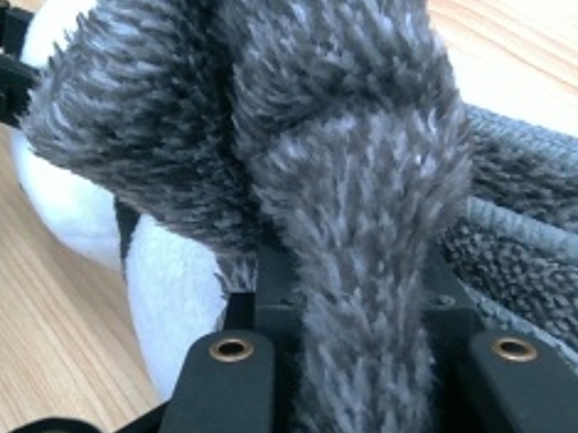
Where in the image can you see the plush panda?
(170, 296)

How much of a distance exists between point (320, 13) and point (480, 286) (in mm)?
63

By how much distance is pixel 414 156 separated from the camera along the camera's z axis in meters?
0.078

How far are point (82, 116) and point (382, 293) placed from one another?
0.178 ft

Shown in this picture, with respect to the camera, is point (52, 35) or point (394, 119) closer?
point (394, 119)

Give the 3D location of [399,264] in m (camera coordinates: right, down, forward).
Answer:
(0.016, 0.007, 0.075)

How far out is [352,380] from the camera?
0.069 metres

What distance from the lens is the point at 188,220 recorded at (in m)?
0.101

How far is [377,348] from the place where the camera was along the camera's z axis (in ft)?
0.229

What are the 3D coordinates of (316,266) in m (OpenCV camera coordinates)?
(0.004, 0.007, 0.077)

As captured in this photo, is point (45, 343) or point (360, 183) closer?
point (360, 183)

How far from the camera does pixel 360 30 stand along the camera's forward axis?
0.077 meters

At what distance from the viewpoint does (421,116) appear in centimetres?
8.0

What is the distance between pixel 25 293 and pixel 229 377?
0.226m

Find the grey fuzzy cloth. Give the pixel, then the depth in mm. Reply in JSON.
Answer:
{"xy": [330, 185], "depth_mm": 78}

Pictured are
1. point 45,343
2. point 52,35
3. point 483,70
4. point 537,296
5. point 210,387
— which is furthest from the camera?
point 483,70

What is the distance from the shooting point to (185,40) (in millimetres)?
84

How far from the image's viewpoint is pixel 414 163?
0.078 meters

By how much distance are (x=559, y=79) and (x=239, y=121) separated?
0.260 m
